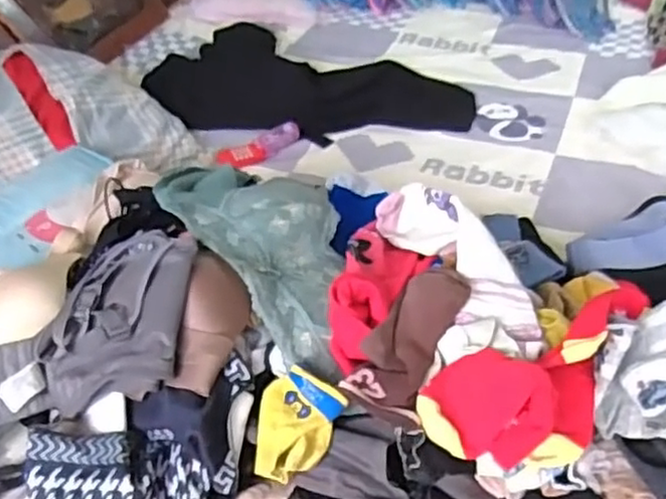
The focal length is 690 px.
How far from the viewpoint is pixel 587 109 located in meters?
1.149

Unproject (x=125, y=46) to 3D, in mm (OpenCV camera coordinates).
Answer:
(-432, -422, 1426)

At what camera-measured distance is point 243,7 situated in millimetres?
1442

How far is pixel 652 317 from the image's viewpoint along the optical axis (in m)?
0.581

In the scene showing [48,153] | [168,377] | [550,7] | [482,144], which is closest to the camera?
[168,377]

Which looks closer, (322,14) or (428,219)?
(428,219)

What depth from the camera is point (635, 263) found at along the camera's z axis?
0.829 metres

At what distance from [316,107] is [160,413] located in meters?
0.733

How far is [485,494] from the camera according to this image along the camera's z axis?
56.9 centimetres

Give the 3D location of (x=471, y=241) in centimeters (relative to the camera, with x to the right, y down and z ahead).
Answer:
(12.9, -0.7, 63.9)

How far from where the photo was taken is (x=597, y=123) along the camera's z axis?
3.647 ft

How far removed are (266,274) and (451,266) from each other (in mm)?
174

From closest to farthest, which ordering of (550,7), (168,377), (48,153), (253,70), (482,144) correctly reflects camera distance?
1. (168,377)
2. (48,153)
3. (482,144)
4. (253,70)
5. (550,7)

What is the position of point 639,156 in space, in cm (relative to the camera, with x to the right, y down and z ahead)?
(46.9, -14.2, 104.8)

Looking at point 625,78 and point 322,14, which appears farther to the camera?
point 322,14

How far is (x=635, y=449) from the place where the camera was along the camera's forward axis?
1.801 feet

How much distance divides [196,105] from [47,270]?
0.555 m

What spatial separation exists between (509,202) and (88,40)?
3.029ft

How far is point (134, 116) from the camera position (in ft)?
3.641

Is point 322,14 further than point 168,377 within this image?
Yes

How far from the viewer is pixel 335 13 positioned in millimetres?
1494

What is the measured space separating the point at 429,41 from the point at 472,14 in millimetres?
143

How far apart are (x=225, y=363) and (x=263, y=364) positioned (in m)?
0.043
